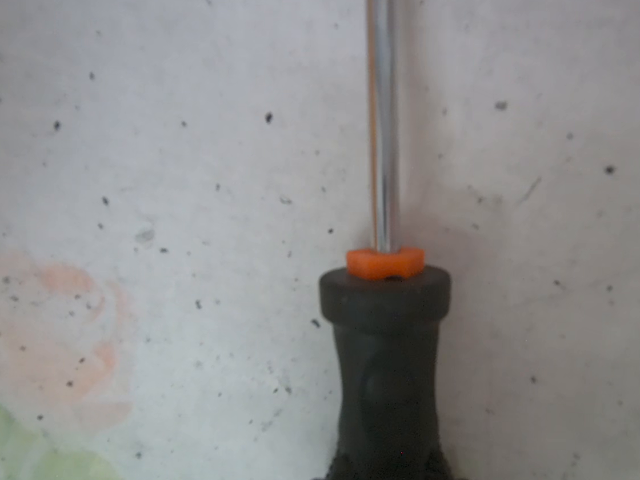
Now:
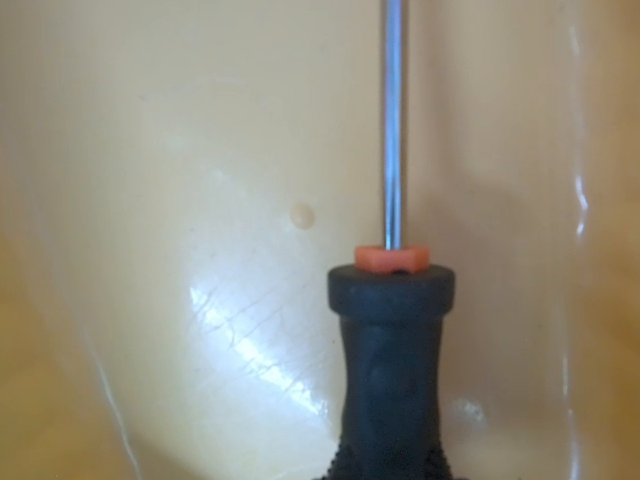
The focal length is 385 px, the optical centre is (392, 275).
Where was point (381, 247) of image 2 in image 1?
moved
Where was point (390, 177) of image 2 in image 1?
moved
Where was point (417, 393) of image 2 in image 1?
moved
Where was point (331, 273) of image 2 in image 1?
moved
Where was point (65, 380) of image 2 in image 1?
out of view
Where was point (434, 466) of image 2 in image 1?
on the gripper
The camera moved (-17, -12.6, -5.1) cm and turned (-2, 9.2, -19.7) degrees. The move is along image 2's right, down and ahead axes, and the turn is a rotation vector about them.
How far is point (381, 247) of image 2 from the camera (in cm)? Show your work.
In image 1: it moved, so can't triangulate
Estimated depth: about 7.9 cm
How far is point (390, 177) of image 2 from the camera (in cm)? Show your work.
In image 1: it moved, so can't triangulate
Estimated depth: about 7.9 cm
